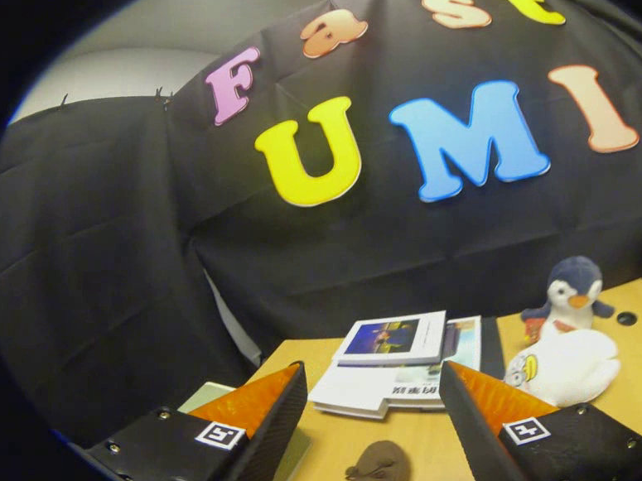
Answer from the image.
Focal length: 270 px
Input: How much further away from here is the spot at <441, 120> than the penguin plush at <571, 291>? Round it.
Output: Measured from the camera, the spot at <441, 120> sits behind the penguin plush at <571, 291> by 28 cm.
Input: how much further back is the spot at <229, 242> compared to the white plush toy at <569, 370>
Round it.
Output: Depth-wise, the spot at <229, 242> exceeds the white plush toy at <569, 370> by 80 cm.
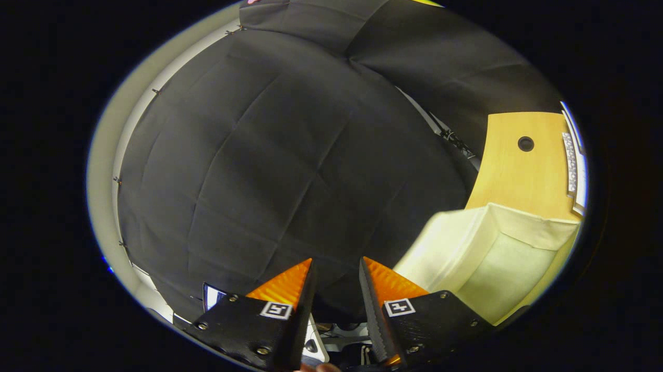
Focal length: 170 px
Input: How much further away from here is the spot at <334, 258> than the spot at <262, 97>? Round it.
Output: Measured from the camera, the spot at <334, 258> sits behind the spot at <262, 97> by 13 cm.
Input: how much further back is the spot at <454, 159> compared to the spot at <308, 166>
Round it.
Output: Depth-wise, the spot at <454, 159> exceeds the spot at <308, 166> by 14 cm.
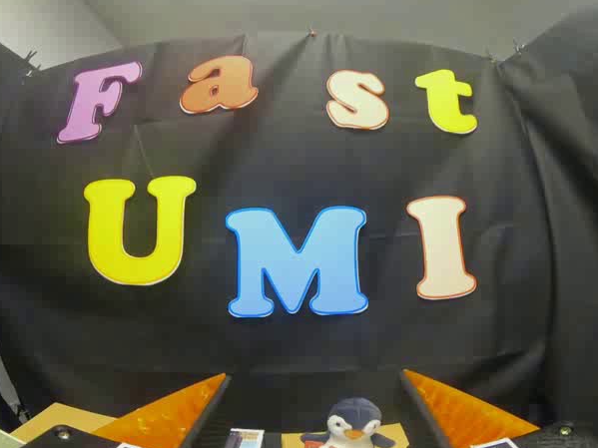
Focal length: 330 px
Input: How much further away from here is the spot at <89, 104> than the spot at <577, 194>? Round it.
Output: Measured from the camera, the spot at <89, 104> sits behind the spot at <577, 194> by 20 cm.
